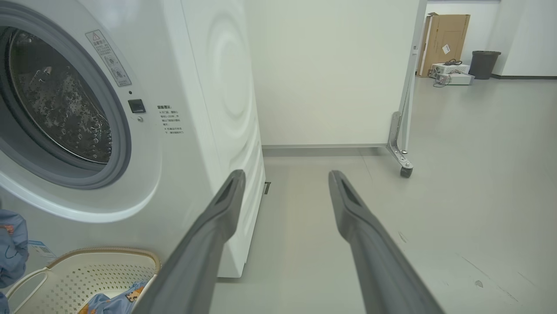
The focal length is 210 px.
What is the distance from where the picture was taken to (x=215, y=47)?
0.389 m

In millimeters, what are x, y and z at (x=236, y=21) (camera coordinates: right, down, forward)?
(-93, -366, 504)

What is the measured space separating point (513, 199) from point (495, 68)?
3018mm

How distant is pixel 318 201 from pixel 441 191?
46.9cm

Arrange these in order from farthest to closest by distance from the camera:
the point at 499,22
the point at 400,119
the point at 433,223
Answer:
the point at 499,22 > the point at 400,119 > the point at 433,223

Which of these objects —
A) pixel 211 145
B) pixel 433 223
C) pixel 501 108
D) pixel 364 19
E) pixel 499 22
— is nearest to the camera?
pixel 211 145

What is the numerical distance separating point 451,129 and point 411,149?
1.396 ft

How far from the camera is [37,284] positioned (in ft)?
1.498

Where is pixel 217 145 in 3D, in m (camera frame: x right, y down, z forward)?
(-0.111, -0.056, 0.407)

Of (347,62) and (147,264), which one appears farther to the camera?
(347,62)

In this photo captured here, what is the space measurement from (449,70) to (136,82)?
148.53 inches

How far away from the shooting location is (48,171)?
0.446 m

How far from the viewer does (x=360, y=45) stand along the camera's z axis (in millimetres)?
816

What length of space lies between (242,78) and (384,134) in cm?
74.5

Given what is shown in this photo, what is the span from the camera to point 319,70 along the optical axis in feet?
2.889

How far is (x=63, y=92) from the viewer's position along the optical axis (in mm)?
411

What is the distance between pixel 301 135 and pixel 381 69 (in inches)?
16.97

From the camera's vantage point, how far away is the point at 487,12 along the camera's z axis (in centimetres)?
255.6

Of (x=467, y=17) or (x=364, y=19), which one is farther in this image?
(x=467, y=17)

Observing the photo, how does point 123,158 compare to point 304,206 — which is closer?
point 123,158

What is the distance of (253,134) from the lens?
28.69 inches

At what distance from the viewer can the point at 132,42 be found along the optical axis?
0.278 meters

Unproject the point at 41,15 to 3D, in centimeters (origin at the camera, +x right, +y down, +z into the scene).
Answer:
(-32.6, -22.2, 27.5)
